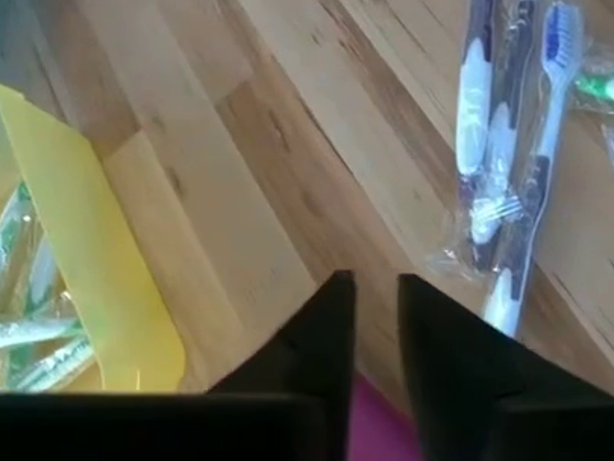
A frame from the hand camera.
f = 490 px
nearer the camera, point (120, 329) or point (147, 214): point (120, 329)
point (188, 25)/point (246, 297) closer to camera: point (246, 297)
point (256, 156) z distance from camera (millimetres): 257
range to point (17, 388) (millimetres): 276
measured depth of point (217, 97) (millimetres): 272
